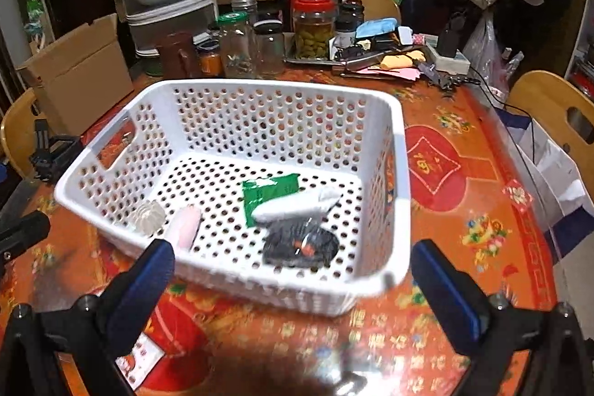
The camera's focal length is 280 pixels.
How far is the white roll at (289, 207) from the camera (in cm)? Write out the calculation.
True size ≈ 9.3 cm
Endpoints: (252, 215), (339, 198)
Size in the image = √((339 − 252)² + (215 − 198)²) = 89 px
Distance from the camera = focal length × true size ÷ size in the image = 280 × 9.3 ÷ 89 = 29.3 cm
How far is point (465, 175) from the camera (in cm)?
34.7
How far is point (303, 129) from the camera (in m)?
0.329
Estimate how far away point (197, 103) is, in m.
0.340
